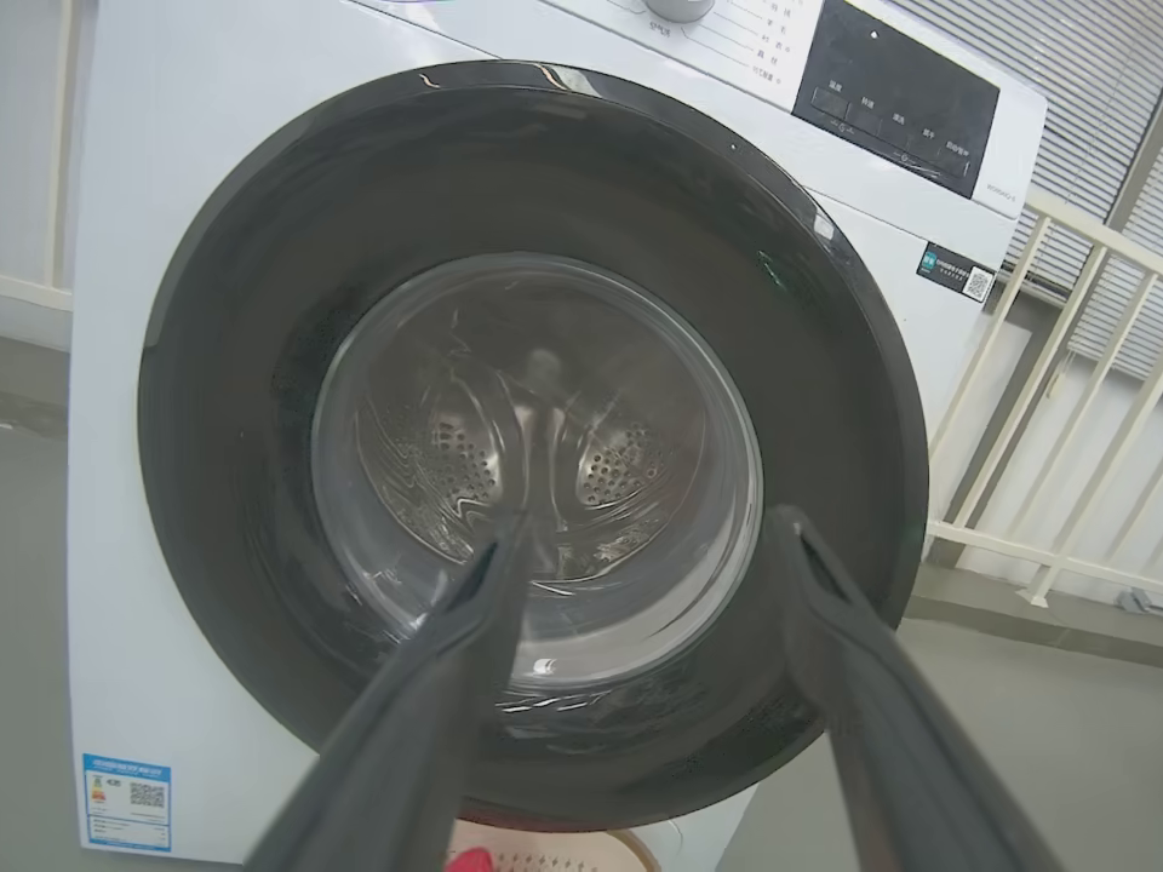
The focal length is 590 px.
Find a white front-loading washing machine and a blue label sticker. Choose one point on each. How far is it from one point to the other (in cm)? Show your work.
White front-loading washing machine: pixel (548, 258), depth ≈ 37.5 cm
Blue label sticker: pixel (127, 789), depth ≈ 45.0 cm
Gap in the image plane ≈ 53.9 cm
Depth gap = 45.0 - 37.5 = 7.5 cm
Distance = sqrt(gap in the image plane^2 + depth gap^2) = sqrt(53.9^2 + 7.5^2) = 54.4 cm
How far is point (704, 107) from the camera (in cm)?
38.1
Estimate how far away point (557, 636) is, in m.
0.478
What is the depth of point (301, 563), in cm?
39.9
